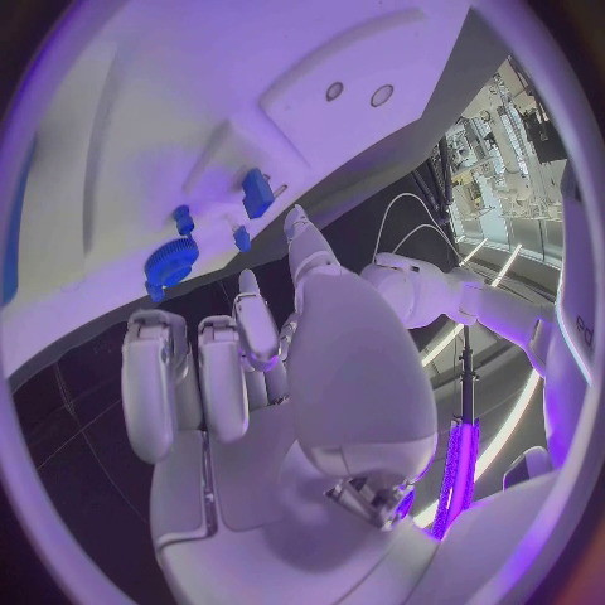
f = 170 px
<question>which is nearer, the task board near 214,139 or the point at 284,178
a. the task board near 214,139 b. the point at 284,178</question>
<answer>a.</answer>
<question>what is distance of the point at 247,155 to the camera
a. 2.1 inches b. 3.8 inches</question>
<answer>b.</answer>
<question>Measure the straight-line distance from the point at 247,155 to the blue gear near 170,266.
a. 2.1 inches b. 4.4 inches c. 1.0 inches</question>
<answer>b.</answer>
